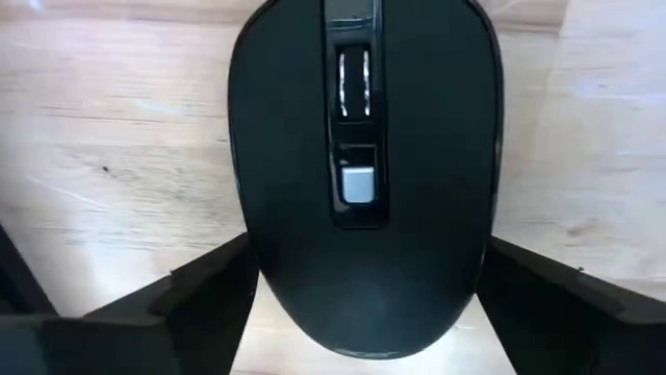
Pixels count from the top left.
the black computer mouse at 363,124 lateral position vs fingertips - 0.004 m to the left
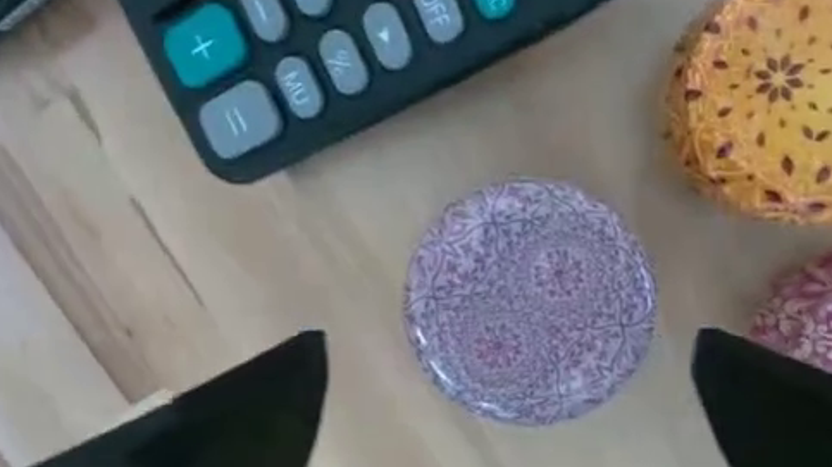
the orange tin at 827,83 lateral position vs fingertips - 0.069 m to the right
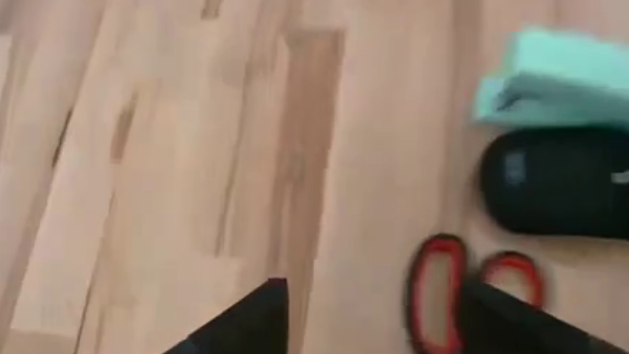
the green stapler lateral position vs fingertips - 0.120 m to the right
